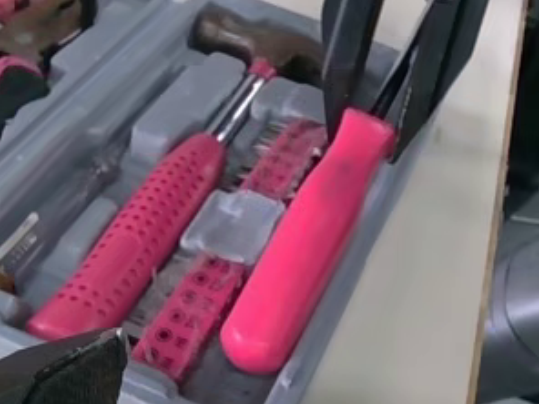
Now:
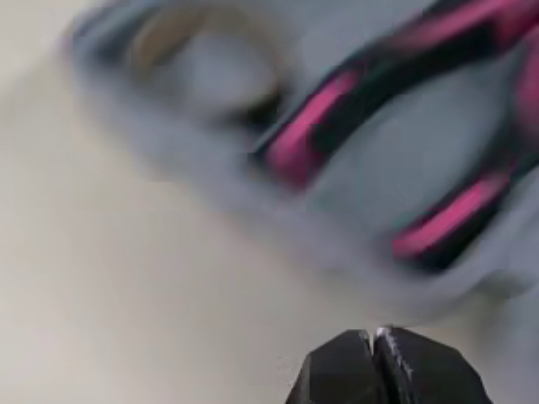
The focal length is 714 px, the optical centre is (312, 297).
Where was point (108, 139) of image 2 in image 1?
out of view
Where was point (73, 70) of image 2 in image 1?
out of view
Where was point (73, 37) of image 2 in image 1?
out of view
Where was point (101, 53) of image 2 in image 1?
out of view
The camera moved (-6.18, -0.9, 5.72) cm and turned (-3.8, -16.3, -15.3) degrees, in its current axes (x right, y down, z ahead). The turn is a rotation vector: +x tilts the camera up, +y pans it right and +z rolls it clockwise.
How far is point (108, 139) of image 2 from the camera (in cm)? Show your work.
In image 1: out of view, so can't triangulate
Estimated depth ≈ 17.6 cm
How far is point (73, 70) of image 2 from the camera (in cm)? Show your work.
In image 1: out of view, so can't triangulate
Estimated depth ≈ 18.6 cm
